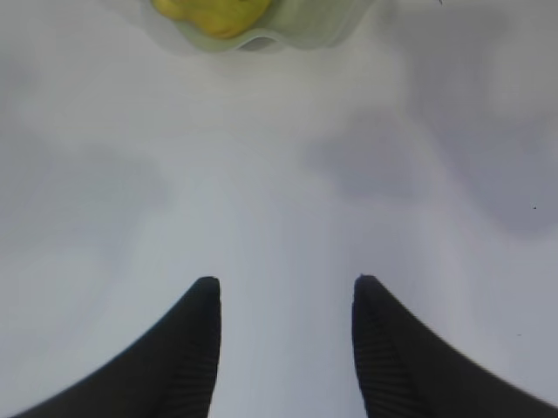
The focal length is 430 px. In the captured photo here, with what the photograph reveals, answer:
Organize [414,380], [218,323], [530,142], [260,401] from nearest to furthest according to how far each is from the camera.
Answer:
[414,380]
[218,323]
[260,401]
[530,142]

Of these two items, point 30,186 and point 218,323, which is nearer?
point 218,323

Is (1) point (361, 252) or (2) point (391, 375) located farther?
(1) point (361, 252)

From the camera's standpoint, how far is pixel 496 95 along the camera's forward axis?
339 millimetres

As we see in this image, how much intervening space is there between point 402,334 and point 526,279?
0.284 m

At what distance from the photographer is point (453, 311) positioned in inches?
12.38

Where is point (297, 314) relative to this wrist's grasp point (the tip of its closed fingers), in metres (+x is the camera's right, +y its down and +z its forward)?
(0.011, 0.055, 0.189)

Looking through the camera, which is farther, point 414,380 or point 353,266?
point 353,266

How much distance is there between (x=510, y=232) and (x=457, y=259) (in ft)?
0.151

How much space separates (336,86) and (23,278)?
0.269 meters

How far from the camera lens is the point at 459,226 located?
32.3cm

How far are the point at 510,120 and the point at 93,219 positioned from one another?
32.4cm

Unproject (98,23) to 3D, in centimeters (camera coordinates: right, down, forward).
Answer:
(-13.9, -13.3, 33.5)

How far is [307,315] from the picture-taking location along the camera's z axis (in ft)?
1.018

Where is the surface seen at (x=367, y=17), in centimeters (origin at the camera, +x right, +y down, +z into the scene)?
(7.0, -14.1, 34.4)

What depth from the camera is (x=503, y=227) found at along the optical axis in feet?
1.064

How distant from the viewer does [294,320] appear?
1.015 feet

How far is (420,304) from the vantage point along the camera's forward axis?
0.314 meters

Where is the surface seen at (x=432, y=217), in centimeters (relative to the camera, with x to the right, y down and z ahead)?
(11.5, 1.7, 32.4)

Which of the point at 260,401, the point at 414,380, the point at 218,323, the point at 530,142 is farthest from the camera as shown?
the point at 530,142

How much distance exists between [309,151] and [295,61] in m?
0.073

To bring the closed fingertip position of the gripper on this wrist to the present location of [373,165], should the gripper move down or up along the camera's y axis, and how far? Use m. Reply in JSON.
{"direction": "up", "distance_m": 0.054}

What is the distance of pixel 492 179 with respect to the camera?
1.080ft

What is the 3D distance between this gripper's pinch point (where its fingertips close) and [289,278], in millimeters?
195

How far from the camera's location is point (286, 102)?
332mm

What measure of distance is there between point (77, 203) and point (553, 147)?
36.2cm

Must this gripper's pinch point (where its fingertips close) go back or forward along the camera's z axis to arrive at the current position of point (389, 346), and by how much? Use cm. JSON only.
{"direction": "back", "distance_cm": 3.4}
